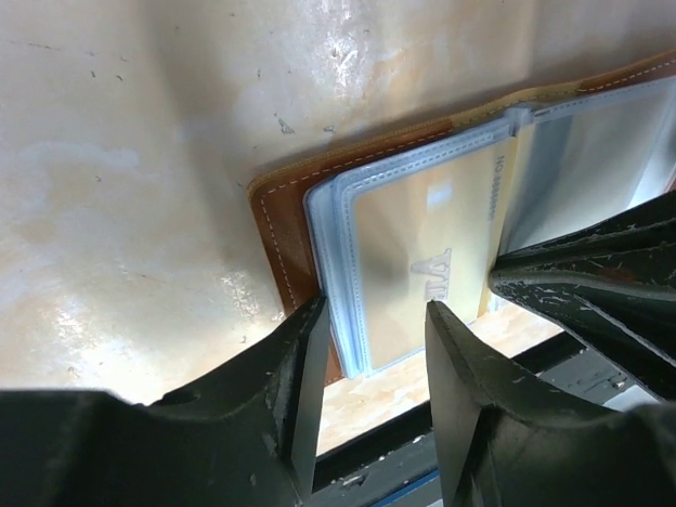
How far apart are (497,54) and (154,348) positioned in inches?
5.10

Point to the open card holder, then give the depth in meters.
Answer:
(275, 225), 0.128 meters

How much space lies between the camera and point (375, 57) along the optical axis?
0.365ft

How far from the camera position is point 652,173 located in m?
0.170

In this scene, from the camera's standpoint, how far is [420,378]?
226 millimetres

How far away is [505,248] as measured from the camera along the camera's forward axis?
0.548 feet

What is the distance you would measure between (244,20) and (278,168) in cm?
3.6

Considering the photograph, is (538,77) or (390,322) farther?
(390,322)

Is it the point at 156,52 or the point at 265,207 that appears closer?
the point at 156,52

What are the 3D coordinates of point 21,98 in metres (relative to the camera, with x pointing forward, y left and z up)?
(0.090, 0.058, 0.029)

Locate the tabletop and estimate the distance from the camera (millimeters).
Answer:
[69,155], 100 millimeters

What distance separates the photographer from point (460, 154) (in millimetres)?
129

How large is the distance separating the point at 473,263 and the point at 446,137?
54 mm

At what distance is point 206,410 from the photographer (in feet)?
0.220

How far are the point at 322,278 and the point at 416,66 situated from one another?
65 millimetres

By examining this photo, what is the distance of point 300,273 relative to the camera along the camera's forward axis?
143mm

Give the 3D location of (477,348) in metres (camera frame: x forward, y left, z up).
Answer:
(0.099, -0.030, -0.020)

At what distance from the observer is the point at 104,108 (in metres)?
0.096
